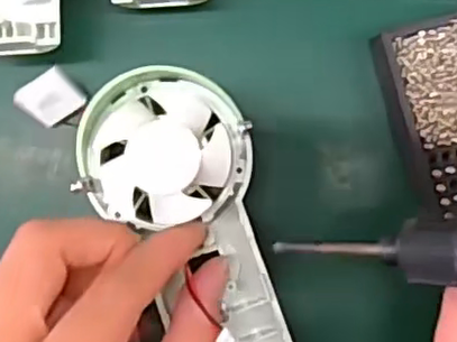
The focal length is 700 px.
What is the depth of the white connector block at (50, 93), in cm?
28.8
